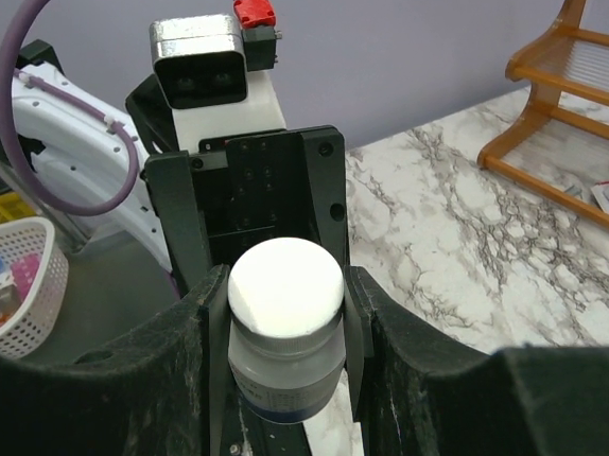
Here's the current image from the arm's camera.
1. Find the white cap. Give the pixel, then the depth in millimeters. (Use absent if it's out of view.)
x=285, y=286, 137 millimeters
